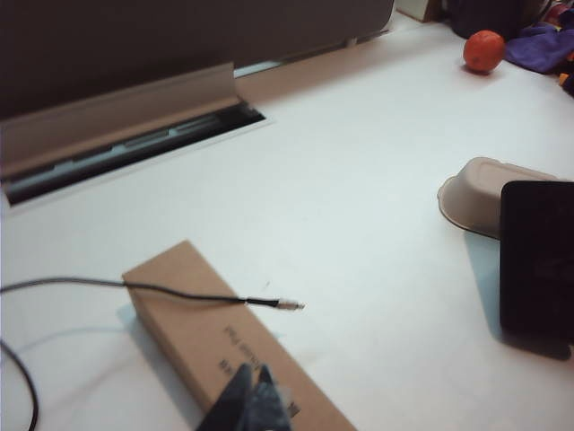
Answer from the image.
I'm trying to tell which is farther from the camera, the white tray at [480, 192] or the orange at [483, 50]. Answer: The orange, by depth.
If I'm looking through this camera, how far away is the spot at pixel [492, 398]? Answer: Roughly 36.4 centimeters from the viewpoint.
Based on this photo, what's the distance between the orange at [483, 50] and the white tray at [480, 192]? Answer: I get 45.0 centimeters.
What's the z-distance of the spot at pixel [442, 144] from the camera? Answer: It's roughly 65.0 centimeters from the lens.
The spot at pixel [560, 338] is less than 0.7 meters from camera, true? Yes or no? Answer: Yes.
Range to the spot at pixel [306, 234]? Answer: About 49.4 centimeters.
